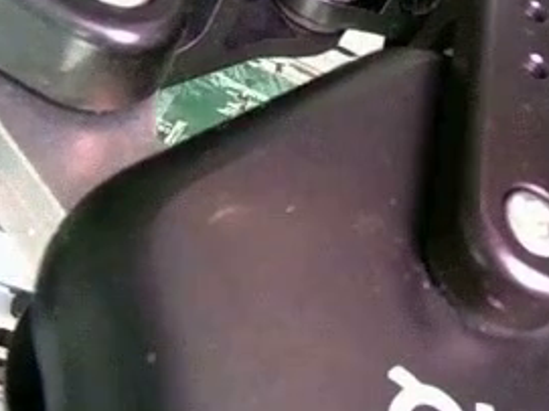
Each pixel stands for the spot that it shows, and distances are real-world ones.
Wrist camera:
How far is the point at 146,94 located from the point at 96,31?
1.0 centimeters

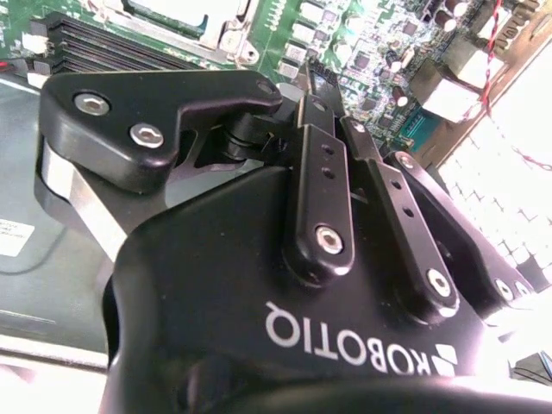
How far is the point at 197,15 located from the point at 176,96?
11.0 centimeters

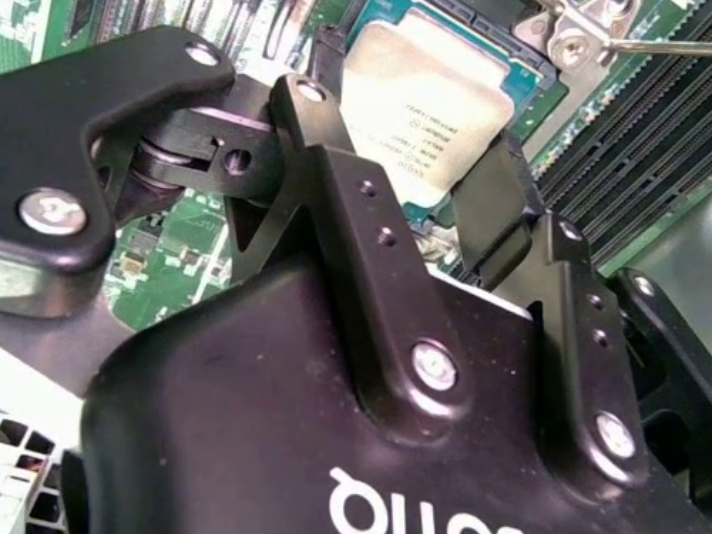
How far is the point at 123,308 located from the point at 319,81?
13.2 centimeters

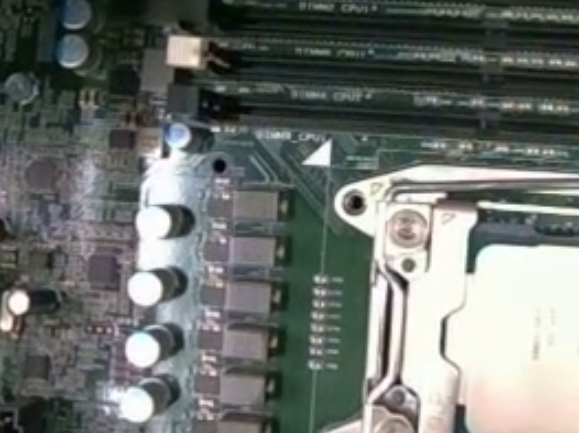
How far is the point at 168,313 located from the point at 168,179?
3.1 centimeters

